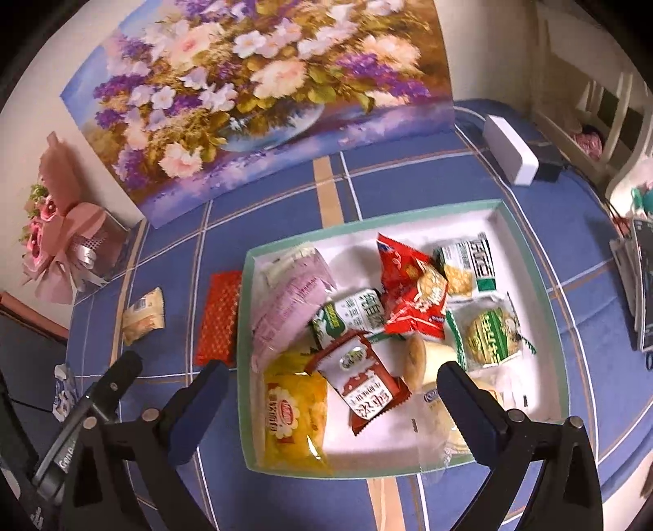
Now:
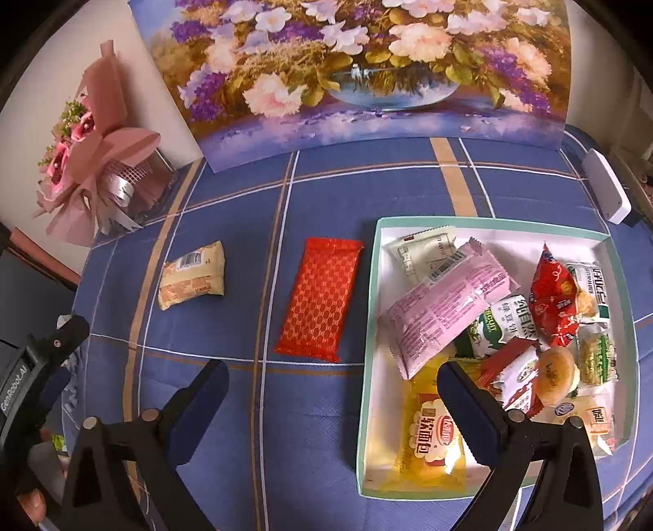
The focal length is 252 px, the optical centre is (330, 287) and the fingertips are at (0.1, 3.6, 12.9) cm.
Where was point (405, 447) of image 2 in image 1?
[264, 428]
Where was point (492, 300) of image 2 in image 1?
[315, 301]
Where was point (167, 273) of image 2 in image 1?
[125, 317]
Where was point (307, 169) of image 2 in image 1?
[216, 215]
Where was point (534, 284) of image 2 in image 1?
[383, 275]
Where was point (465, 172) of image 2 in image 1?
[339, 185]
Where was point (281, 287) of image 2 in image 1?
[198, 316]
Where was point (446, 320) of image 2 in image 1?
[274, 323]
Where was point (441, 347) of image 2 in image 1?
[283, 346]
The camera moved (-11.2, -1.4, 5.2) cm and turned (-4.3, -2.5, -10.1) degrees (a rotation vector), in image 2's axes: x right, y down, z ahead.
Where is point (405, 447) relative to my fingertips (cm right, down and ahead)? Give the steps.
Match in image 1: (264, 428)
Lens distortion: too large to triangulate
Estimated depth ≈ 13.6 cm
Right of the camera ≈ 4.9 cm
Down from the camera ≈ 10.5 cm
From the fingertips = (right, down, depth) − fingertips = (4.9, 10.5, 13.6) − (0.1, 3.6, 12.9) = (4.8, 6.9, 0.7) cm
Between the fingers? no
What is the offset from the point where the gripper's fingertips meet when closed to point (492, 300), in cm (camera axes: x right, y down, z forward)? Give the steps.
Match in image 1: (315, 301)
Lens distortion: too large to triangulate
Estimated depth ≈ 13.9 cm
Right of the camera ≈ 10.5 cm
Down from the camera ≈ 0.8 cm
From the fingertips = (right, down, depth) − fingertips = (10.5, 0.8, 13.9) − (0.1, 3.6, 12.9) = (10.4, -2.8, 1.0) cm
Between the fingers? no
